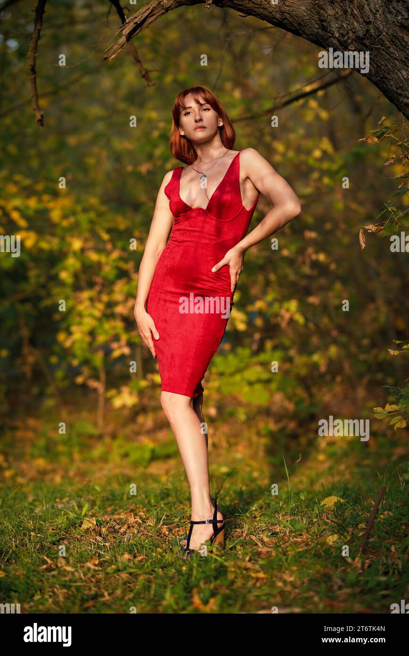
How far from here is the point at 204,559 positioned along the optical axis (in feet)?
9.38

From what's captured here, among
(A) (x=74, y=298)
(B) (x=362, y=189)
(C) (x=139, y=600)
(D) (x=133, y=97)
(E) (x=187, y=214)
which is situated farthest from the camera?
(D) (x=133, y=97)

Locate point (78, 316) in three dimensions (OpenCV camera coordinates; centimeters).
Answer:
(-144, -13, 672)

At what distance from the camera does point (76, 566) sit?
2.95 metres

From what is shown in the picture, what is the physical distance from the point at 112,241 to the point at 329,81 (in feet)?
10.2

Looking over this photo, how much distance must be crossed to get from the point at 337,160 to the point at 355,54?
3.28m

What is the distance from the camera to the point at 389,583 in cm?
252

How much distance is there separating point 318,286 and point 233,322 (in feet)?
4.01

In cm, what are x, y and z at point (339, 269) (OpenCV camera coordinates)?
(180, -78, 780)

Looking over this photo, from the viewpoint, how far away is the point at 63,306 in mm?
6613

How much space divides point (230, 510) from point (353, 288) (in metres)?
4.94

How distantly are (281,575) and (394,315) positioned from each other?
214 inches

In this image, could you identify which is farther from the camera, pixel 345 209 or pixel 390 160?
pixel 345 209

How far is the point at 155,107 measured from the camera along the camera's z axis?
1112 cm

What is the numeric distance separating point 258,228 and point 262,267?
3.99m

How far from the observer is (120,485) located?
4883 millimetres

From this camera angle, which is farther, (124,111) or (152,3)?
(124,111)

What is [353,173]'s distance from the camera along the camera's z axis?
10.5 meters

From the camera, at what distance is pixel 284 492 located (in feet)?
12.5

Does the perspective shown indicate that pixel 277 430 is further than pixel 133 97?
No

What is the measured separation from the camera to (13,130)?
26.5 ft

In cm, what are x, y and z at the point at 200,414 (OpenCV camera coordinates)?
(-2, 49, 328)

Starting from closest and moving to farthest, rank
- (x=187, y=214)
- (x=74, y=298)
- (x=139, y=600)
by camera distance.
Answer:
(x=139, y=600) → (x=187, y=214) → (x=74, y=298)
